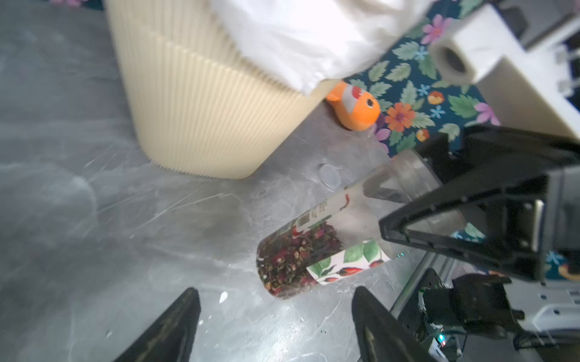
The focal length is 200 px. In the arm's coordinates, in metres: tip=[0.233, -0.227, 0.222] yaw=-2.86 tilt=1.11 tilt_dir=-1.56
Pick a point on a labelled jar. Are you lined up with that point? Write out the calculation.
Labelled jar: at (345, 219)
Spot straight below the gripper: (201, 312)
Offset right in the image ≈ 0.061 m
Offset up in the image ≈ 0.051 m
Image right, in the arm's axes = (cos(yaw), sin(yaw)) = (cos(-2.86), sin(-2.86)) = (-0.961, -0.278)
Image up, in the arm's axes = (-sin(yaw), cos(yaw)) = (0.278, -0.961)
Move = offset right · image right + offset up · image up = 0.061 · (-0.961, -0.278) + 0.051 · (0.278, -0.961) = (-0.044, -0.066) m
Goal = tip + move = (0.233, -0.227) + (-0.044, -0.066) = (0.189, -0.293) m
Length of the move = √((-0.044)² + (-0.066)²) = 0.079 m
Lined up (within 0.02 m)? 0.079 ≥ 0.02, so no
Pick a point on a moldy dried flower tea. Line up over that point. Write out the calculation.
Moldy dried flower tea: at (294, 260)
Spot straight below the gripper: (201, 312)
Offset right in the image ≈ 0.049 m
Offset up in the image ≈ 0.034 m
Image right, in the arm's axes = (cos(yaw), sin(yaw)) = (cos(-2.86), sin(-2.86)) = (-0.961, -0.278)
Image up, in the arm's axes = (-sin(yaw), cos(yaw)) = (0.278, -0.961)
Move = offset right · image right + offset up · image up = 0.049 · (-0.961, -0.278) + 0.034 · (0.278, -0.961) = (-0.038, -0.046) m
Goal = tip + move = (0.233, -0.227) + (-0.038, -0.046) = (0.195, -0.273) m
Length of the move = √((-0.038)² + (-0.046)²) = 0.060 m
Lined up to begin with (within 0.02 m)? 0.060 ≥ 0.02, so no
